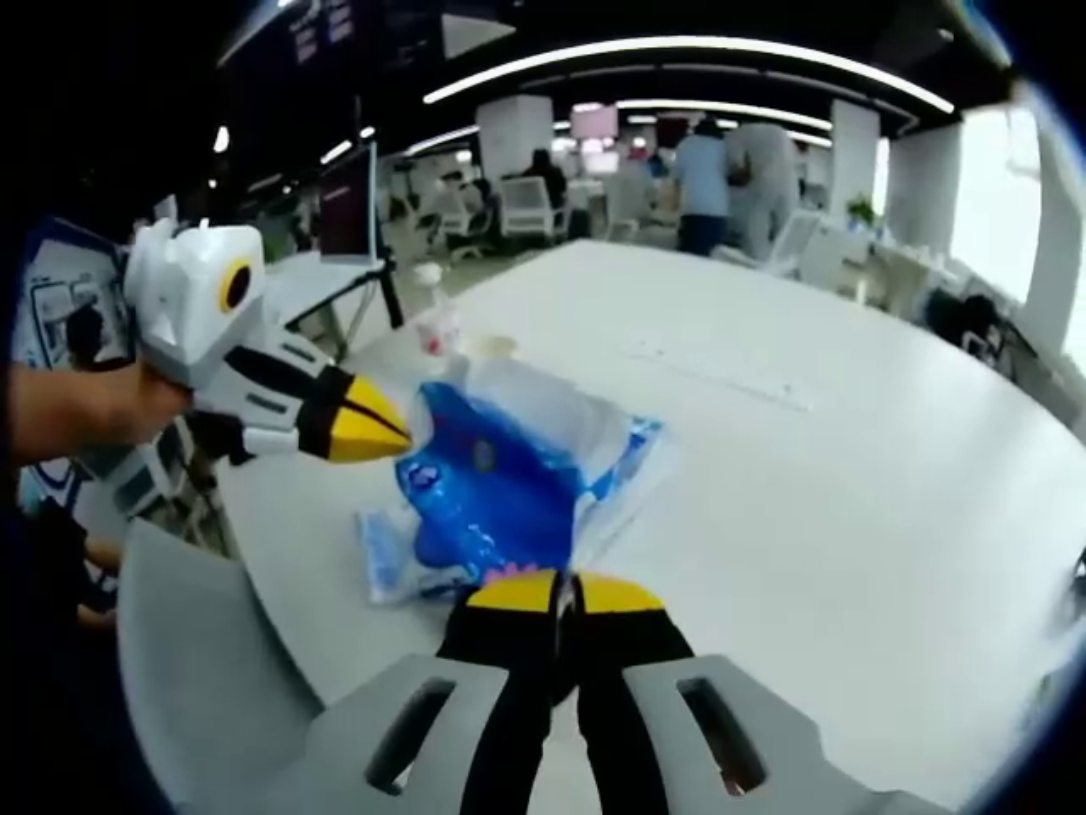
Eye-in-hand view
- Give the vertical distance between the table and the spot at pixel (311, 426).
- 18.5 centimetres
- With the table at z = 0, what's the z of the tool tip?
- 15.5 centimetres
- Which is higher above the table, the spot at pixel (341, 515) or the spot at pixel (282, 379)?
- the spot at pixel (282, 379)
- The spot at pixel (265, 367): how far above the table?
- 21.2 centimetres
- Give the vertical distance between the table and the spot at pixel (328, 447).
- 17.3 centimetres
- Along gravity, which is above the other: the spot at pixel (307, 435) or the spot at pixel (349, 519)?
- the spot at pixel (307, 435)
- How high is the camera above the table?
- 28.0 centimetres
